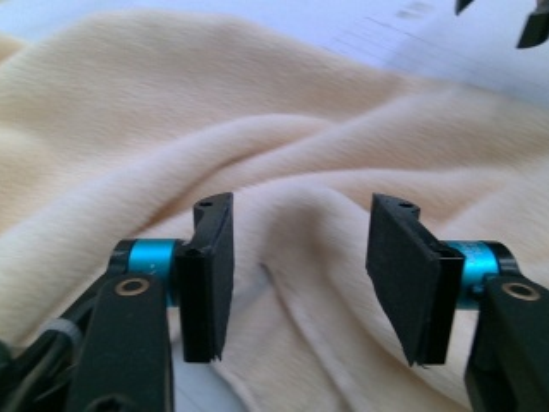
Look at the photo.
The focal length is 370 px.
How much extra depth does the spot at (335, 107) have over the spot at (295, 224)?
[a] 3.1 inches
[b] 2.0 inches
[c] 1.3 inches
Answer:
[a]
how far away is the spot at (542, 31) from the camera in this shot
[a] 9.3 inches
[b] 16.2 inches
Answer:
[a]
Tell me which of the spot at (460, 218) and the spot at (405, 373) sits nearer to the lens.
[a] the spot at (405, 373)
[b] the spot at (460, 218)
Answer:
[a]
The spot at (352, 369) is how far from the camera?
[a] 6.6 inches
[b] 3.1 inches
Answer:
[a]
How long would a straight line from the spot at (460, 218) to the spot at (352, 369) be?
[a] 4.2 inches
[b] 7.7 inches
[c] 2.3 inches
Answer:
[a]
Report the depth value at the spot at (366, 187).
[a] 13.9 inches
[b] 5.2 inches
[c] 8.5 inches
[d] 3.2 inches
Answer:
[c]
